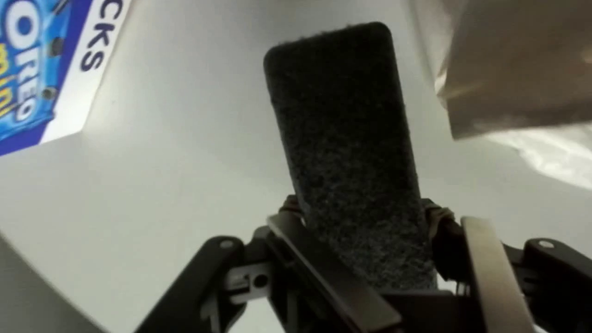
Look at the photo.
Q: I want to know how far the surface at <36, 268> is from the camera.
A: 30.2cm
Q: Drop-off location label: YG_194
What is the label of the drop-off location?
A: The drop-off location label is YG_194.
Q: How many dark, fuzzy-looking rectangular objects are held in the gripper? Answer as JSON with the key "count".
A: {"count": 1}
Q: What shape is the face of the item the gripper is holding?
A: Rectangle with rounded corners
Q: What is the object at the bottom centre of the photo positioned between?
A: Between the gripper's jaws
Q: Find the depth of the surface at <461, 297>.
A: 9.4cm
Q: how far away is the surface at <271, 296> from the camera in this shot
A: 11.9cm
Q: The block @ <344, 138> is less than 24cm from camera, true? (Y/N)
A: Y
